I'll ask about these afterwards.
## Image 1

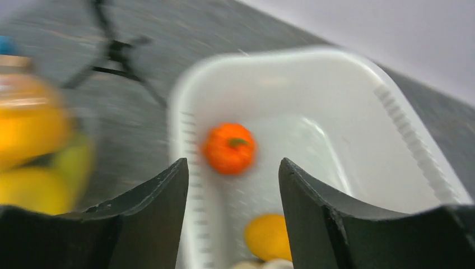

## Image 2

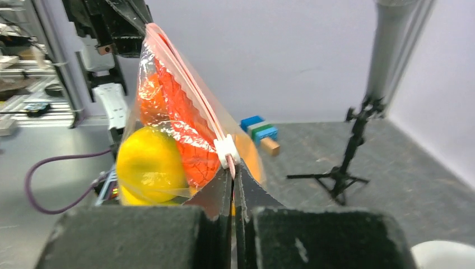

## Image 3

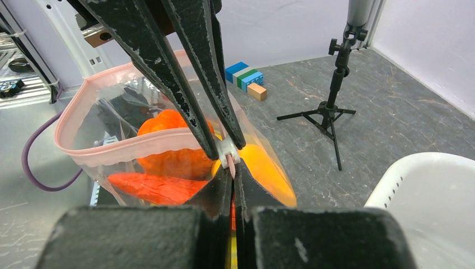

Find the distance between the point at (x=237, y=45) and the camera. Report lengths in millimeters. Approximately 767 mm
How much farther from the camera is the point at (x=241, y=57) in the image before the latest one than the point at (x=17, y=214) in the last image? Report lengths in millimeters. 273 mm
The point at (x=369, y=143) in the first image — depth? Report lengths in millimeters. Approximately 348 mm
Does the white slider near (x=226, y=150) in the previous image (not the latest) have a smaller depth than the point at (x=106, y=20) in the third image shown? No
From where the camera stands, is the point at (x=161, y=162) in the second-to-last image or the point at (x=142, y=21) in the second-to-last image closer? The point at (x=161, y=162) in the second-to-last image
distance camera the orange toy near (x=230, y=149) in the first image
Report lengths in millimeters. Approximately 351 mm
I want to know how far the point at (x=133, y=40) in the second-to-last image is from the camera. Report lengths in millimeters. Approximately 289 mm
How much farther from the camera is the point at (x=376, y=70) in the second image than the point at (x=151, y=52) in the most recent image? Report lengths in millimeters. 264 mm
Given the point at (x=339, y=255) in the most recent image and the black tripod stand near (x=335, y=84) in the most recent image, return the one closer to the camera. The point at (x=339, y=255) in the most recent image
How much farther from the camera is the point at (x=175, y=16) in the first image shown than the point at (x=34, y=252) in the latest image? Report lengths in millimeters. 169 mm
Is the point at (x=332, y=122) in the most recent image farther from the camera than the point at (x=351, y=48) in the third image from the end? No
